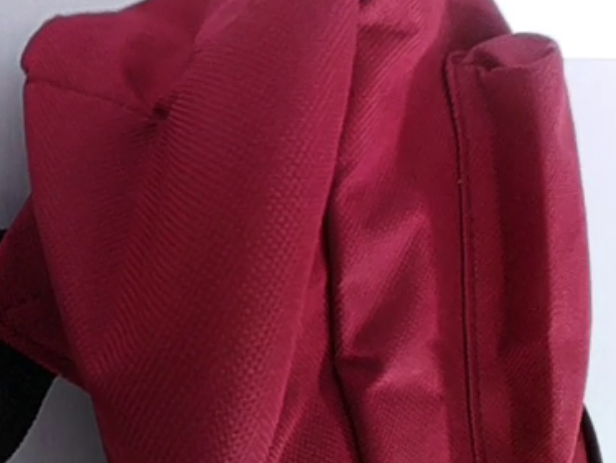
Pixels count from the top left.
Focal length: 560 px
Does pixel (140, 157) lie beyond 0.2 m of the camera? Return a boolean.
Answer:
False
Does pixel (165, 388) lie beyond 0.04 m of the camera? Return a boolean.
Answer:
True
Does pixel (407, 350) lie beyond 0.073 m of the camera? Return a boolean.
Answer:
True
